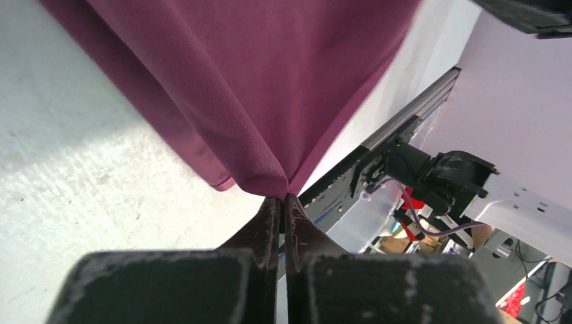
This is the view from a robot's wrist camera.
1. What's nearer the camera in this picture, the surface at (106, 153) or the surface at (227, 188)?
surface at (106, 153)
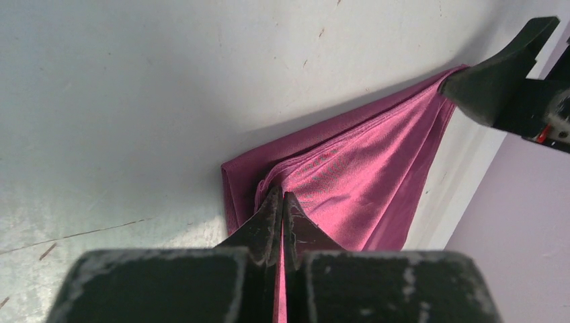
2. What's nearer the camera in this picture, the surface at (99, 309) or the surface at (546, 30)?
surface at (99, 309)
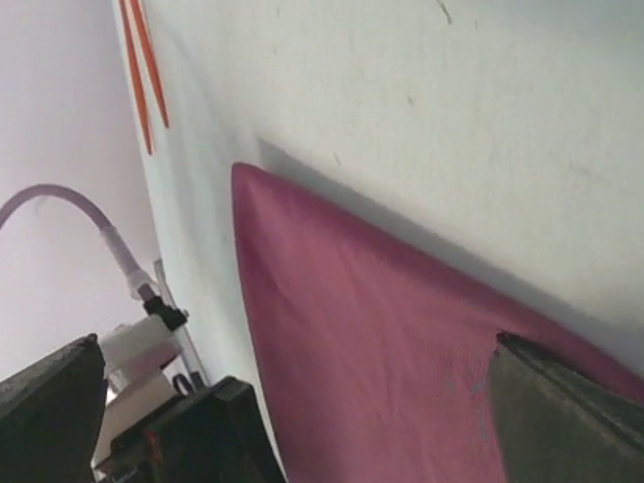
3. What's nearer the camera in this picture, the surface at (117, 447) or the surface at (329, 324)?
surface at (329, 324)
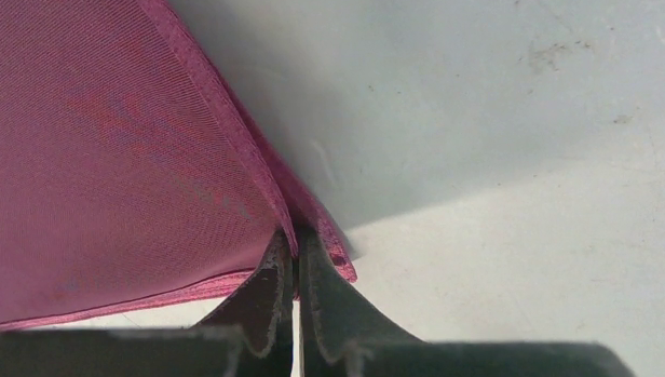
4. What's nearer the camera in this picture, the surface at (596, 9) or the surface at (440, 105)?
surface at (596, 9)
